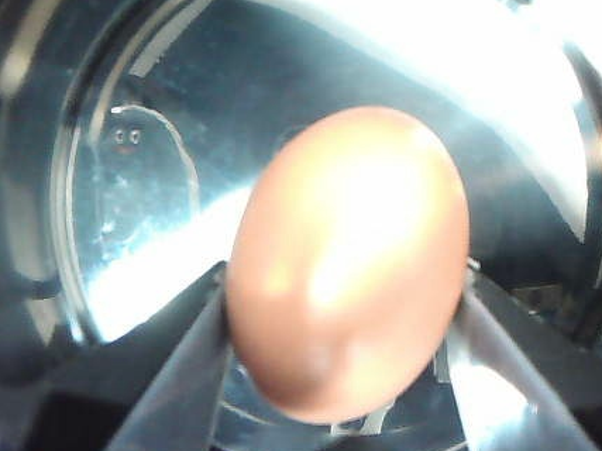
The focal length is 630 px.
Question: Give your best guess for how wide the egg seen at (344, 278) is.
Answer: Around 4.0 centimeters.

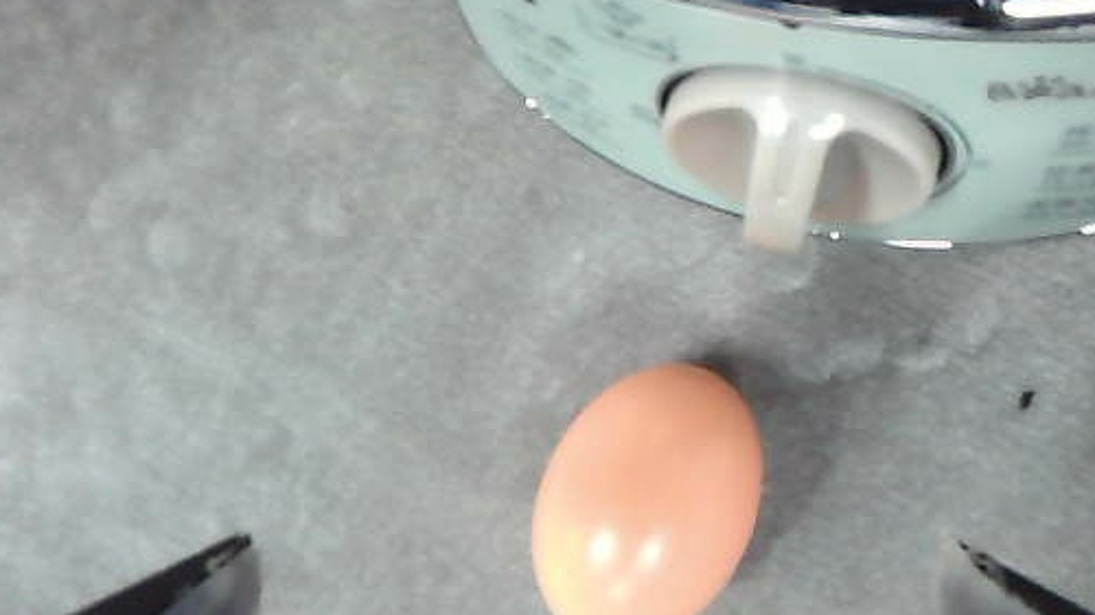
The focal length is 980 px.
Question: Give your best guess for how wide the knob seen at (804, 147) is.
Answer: Around 3.6 centimeters.

